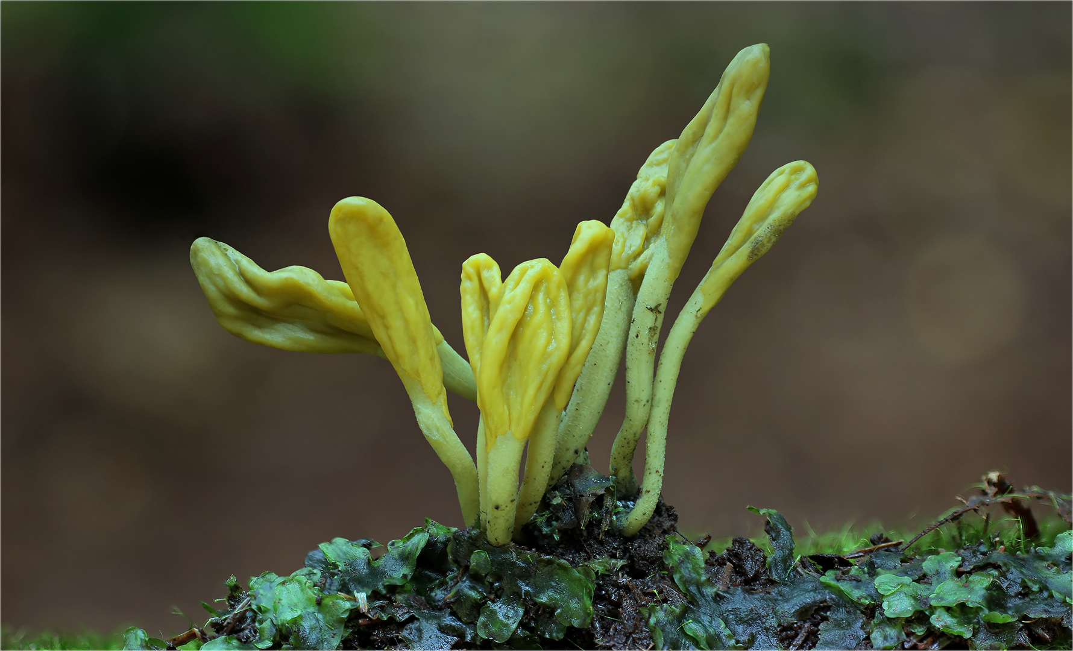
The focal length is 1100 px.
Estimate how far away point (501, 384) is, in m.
0.111
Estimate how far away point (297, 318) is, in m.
0.124
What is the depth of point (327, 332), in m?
0.127
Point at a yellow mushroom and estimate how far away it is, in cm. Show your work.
Pixel: (682, 226)
Edge pixels: (620, 490), (745, 49)
Size in the image = √((745 - 620)² + (490 - 49)²) = 458 px
Actual size ≈ 5.0 cm
Distance from the camera = focal length · actual size / size in the image = 1100 · 5.0 / 458 = 12.0 cm
